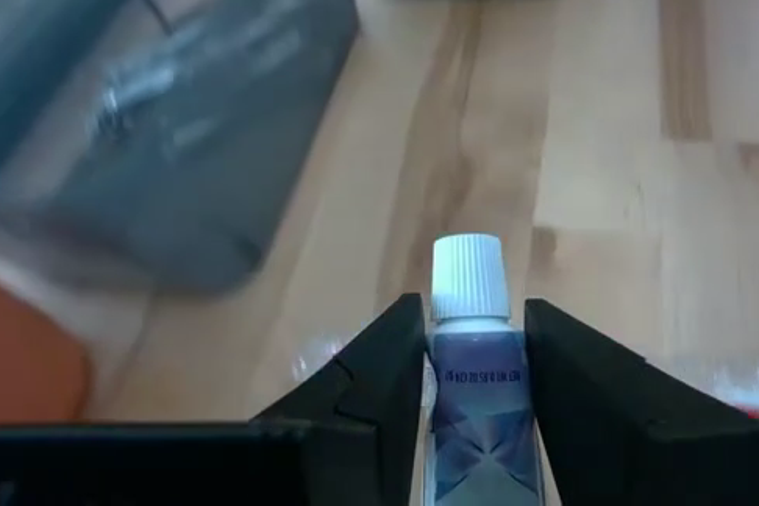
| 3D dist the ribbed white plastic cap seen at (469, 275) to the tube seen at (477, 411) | 0.026 meters. |
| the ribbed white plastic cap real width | 0.015 meters. |
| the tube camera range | 0.088 meters. |
